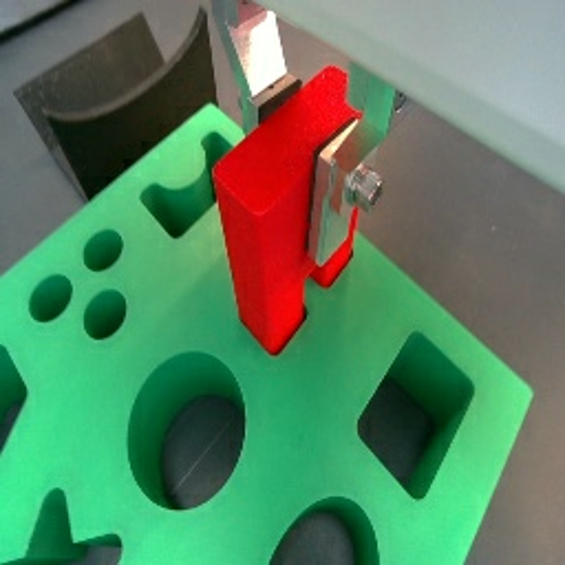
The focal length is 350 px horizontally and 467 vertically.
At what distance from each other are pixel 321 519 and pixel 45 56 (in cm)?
40.1

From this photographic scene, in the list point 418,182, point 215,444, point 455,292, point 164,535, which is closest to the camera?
point 164,535

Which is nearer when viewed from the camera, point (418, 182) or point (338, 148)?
point (338, 148)

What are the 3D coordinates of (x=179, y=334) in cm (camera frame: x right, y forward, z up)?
(-4.7, 17.0, -1.8)

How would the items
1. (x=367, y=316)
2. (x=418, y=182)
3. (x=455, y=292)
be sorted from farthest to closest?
(x=418, y=182), (x=455, y=292), (x=367, y=316)

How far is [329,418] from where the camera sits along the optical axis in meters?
0.154

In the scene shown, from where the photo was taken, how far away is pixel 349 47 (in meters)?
0.077

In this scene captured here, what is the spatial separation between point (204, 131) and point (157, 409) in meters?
0.135

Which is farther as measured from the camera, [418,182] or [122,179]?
[418,182]

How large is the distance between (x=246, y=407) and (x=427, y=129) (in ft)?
0.822

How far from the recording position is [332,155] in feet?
0.358

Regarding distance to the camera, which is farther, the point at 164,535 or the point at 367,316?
the point at 367,316

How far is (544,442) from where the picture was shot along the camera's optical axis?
19.7cm

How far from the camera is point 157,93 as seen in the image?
0.799ft

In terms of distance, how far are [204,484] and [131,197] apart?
13.1 centimetres

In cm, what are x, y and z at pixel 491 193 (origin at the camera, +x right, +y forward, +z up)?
(17.0, 27.1, 5.5)

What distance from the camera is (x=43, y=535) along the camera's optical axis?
141mm

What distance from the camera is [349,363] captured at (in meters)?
0.164

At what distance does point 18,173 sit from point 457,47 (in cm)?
32.9

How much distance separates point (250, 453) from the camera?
14.8cm

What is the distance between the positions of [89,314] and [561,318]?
292 mm

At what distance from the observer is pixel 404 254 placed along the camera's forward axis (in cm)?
24.8

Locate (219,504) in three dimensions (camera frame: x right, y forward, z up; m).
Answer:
(-0.023, 0.140, -0.067)
